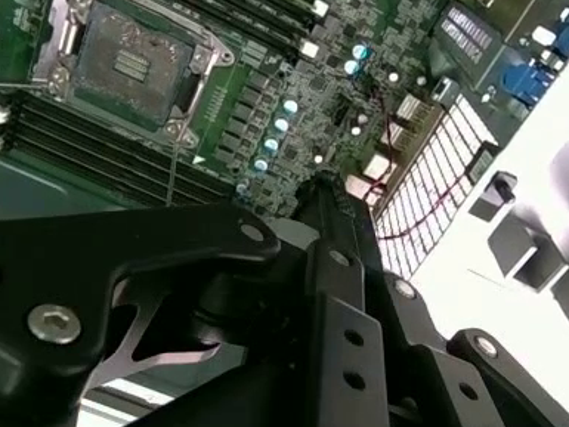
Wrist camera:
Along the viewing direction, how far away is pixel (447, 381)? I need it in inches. 3.7in
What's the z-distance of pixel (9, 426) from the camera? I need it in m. 0.070m
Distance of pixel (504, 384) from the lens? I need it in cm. 10.9cm
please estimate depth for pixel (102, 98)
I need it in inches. 13.8in
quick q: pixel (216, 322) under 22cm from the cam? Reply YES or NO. YES
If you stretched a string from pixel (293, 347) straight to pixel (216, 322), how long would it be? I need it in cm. 2.0cm
